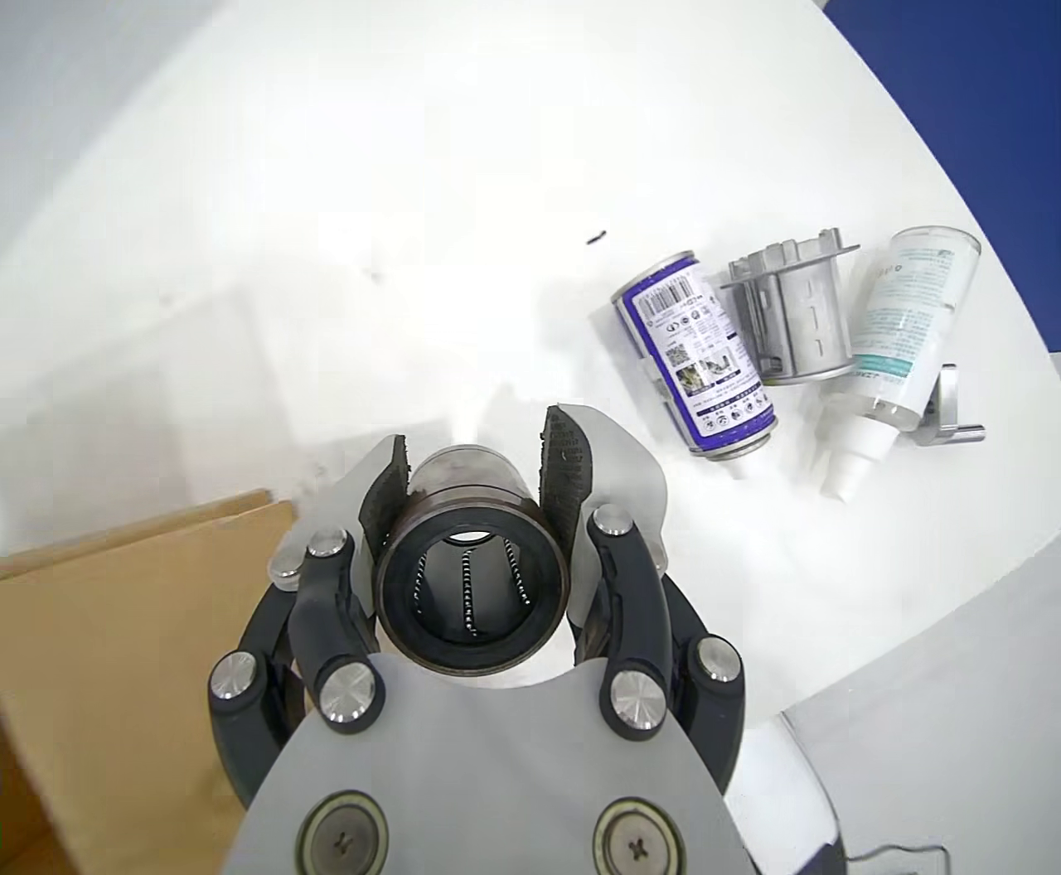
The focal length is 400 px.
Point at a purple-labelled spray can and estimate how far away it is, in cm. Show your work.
Position in the image: (695, 356)
Opposite edges: (648, 270), (747, 453)
Apparent size = √((747 − 648)² + (453 − 270)²) = 208 px
Actual size ≈ 9.7 cm
Depth = focal length × actual size ÷ apparent size = 400 × 9.7 ÷ 208 = 18.7 cm
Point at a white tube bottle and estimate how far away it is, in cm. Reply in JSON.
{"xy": [900, 321], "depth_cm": 17.2}
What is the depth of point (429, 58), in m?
0.232
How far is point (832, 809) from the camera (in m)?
0.589
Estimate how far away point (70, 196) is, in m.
0.279
